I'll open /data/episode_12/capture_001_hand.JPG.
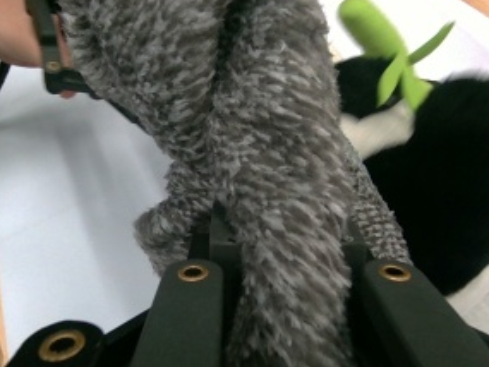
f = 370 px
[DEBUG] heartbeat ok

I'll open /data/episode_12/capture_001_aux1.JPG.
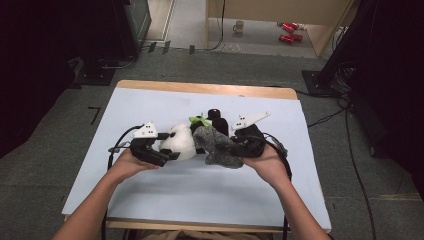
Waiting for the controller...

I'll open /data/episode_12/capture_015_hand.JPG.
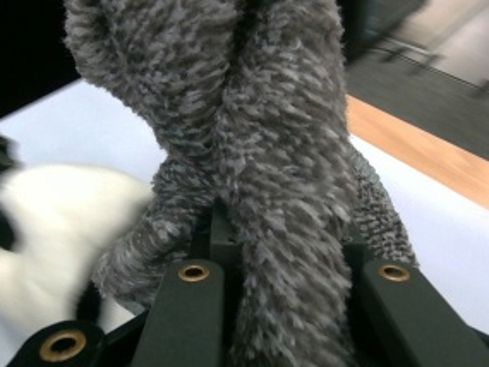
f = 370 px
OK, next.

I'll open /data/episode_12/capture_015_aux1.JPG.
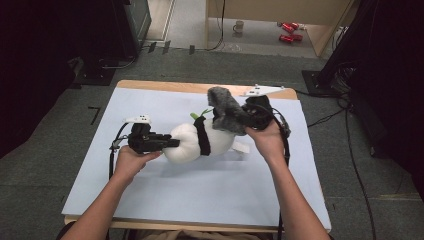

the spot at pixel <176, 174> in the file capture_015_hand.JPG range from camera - 10 centimetres.
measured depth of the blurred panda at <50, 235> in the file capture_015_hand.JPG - 20 centimetres.
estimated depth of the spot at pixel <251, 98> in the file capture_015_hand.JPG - 8 centimetres.
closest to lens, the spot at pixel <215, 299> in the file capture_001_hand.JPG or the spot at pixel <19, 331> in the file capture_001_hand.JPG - The spot at pixel <215, 299> in the file capture_001_hand.JPG.
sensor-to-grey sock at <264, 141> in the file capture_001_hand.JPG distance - 8 centimetres.
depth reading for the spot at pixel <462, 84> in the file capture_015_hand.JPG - 146 centimetres.
